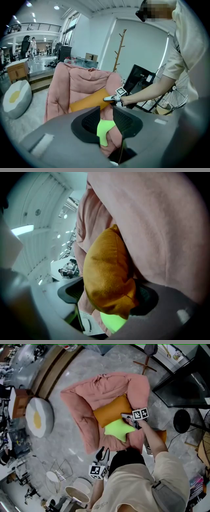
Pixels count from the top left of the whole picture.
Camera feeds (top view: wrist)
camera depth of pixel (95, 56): 148 centimeters
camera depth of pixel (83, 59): 113 centimeters
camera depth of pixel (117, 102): 37 centimeters
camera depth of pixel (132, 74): 71 centimeters
